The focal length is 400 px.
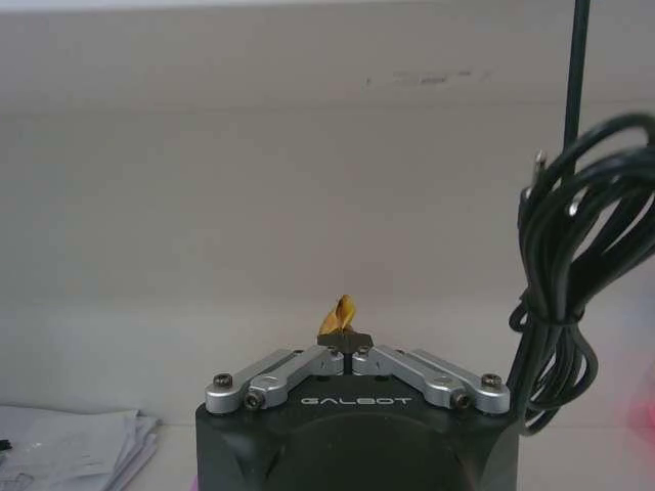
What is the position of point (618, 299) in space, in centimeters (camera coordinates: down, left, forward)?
(5.6, -32.7, 43.9)

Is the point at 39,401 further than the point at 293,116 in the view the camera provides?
Yes

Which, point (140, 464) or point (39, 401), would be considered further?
point (39, 401)

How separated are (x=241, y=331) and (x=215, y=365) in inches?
2.16

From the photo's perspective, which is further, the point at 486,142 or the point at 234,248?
the point at 234,248

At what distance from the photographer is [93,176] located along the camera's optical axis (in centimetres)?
46.0

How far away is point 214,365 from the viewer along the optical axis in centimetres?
48.9

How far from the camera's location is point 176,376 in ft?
1.616

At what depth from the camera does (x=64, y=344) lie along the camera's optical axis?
1.623 feet

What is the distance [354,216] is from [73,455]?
1.290 ft

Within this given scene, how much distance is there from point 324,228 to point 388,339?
0.482ft

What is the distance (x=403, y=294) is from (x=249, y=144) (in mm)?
243

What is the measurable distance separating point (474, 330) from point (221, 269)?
0.983ft

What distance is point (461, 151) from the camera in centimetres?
42.9

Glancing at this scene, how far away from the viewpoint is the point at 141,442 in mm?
448

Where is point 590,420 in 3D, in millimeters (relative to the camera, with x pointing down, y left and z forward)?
(200, -310, 461)

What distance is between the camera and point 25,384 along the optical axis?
50.4cm

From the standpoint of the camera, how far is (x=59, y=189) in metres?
0.464

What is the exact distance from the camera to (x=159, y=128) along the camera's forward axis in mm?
446

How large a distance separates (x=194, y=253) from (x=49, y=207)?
18.0 cm

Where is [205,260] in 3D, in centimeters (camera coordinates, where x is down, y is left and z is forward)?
(1.4, 13.8, 47.0)
